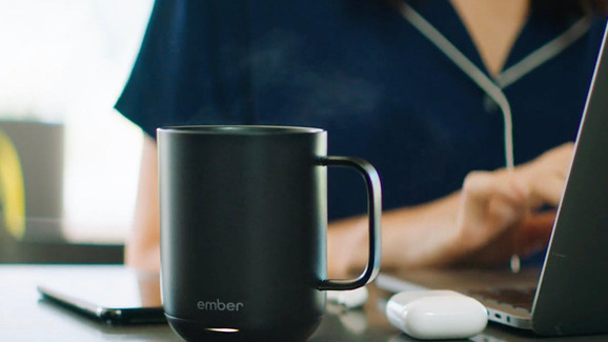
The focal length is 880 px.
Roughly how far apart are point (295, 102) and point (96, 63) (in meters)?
3.07

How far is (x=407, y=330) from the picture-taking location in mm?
596

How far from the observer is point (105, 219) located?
13.8 feet

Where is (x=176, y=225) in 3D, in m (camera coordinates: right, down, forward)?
(-0.08, 0.03, 0.53)

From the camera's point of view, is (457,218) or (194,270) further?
(457,218)

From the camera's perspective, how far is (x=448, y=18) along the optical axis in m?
1.44

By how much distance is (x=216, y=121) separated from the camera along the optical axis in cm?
140

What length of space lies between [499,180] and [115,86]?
142 inches

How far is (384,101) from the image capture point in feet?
4.65

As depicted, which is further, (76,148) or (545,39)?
(76,148)

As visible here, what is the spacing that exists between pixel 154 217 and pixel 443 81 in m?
0.51

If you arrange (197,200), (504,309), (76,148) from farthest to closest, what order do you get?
(76,148) → (504,309) → (197,200)

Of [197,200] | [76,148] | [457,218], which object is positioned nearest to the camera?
[197,200]

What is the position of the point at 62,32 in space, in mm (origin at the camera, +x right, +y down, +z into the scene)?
(-1158, -666, 4213)

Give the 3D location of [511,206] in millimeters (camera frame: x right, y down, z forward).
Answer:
(223, 38, 946)

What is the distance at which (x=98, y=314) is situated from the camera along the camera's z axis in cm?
63

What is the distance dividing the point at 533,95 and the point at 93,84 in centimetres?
318

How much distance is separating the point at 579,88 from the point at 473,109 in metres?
0.19

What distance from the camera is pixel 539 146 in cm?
146

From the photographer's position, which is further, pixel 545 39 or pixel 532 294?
pixel 545 39

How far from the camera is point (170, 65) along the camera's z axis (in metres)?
1.34

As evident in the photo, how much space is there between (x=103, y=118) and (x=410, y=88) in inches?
119

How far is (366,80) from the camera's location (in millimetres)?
1417
